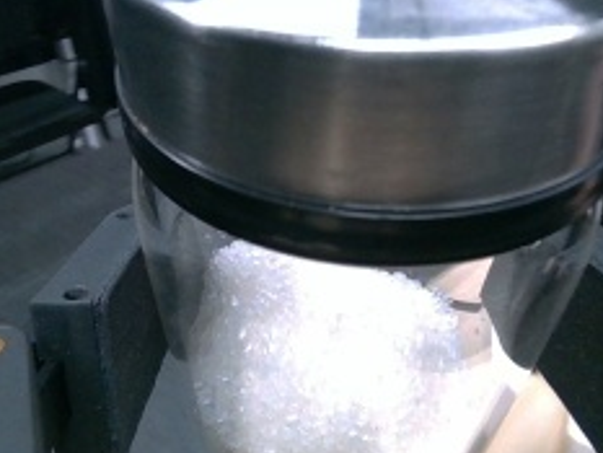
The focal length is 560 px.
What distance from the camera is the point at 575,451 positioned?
363 millimetres

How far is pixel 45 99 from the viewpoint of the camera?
1.477 meters

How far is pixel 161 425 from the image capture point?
1.338 ft

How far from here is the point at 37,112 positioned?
140.1 cm

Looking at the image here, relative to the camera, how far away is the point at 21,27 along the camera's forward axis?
4.495 ft

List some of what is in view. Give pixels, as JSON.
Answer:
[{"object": "brushed-metal lid", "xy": [366, 55]}]
